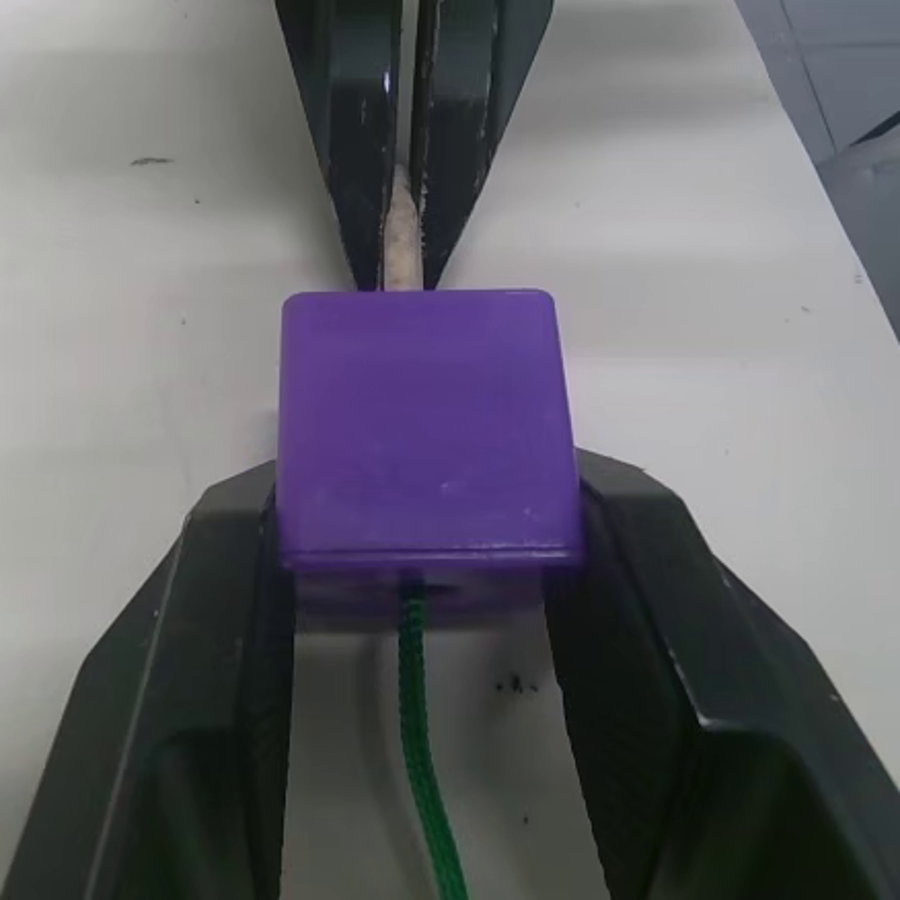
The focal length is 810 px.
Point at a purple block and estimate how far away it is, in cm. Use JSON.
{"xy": [428, 430], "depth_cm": 7.8}
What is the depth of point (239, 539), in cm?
7.1
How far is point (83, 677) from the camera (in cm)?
6.5
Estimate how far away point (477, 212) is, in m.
0.124
